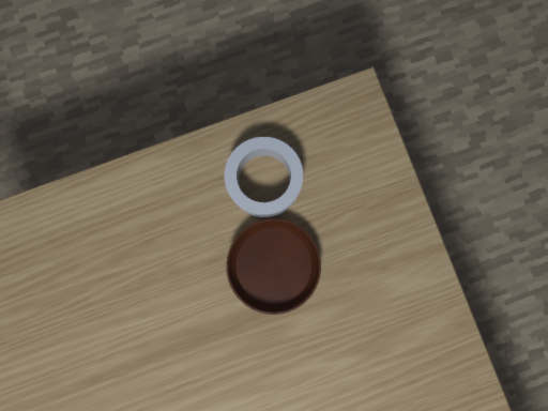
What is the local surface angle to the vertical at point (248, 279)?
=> ~90 degrees
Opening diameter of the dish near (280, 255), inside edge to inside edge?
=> ~5.0 in
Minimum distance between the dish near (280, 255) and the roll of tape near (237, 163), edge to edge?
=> ~0.2 in
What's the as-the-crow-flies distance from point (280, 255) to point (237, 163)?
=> ~5.8 in
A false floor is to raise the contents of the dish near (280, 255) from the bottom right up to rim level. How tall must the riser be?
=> ~0.9 in
